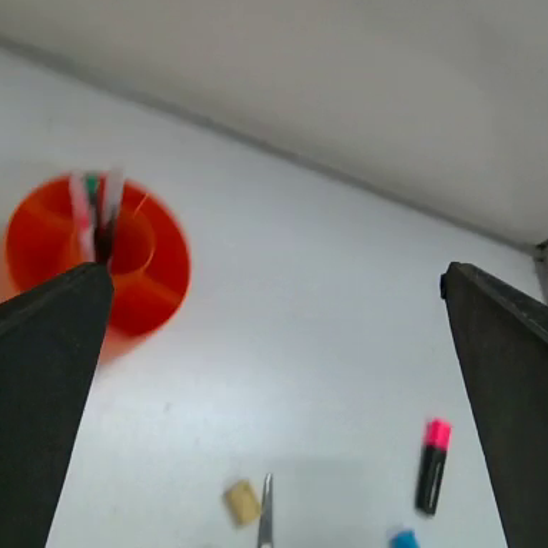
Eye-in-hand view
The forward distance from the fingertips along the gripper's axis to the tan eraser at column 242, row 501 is 0.031 m.
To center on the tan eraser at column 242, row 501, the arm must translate left.
